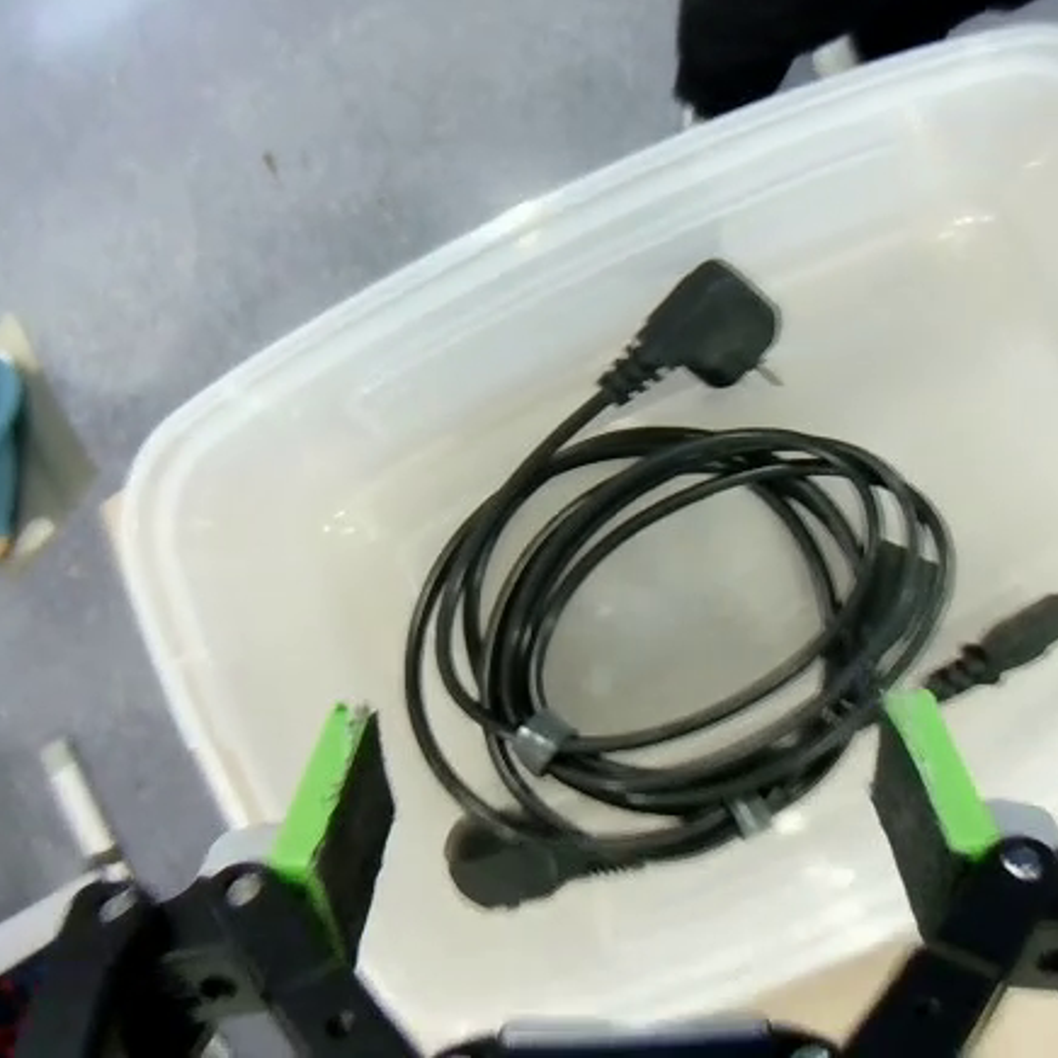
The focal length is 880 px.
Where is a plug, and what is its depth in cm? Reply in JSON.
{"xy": [714, 328], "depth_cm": 28.1}
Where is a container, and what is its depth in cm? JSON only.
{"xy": [988, 234], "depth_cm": 30.9}
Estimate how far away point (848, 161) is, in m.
0.25
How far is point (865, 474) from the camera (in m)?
0.28
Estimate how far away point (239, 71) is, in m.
1.28
